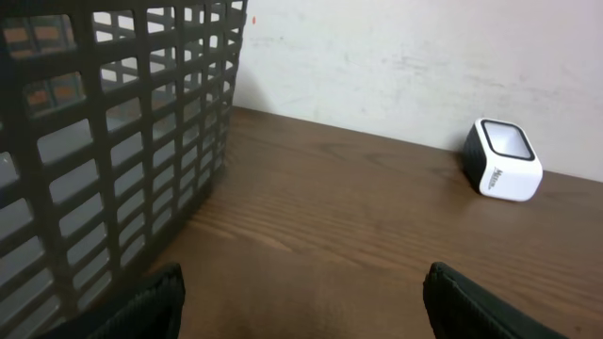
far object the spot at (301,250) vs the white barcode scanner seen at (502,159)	white barcode scanner seen at (502,159)
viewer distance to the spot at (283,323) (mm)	255
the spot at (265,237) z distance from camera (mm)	335
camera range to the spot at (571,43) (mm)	491
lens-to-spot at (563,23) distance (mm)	479
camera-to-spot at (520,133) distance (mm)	505
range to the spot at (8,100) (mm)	108
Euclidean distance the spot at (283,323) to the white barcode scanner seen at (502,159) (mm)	405
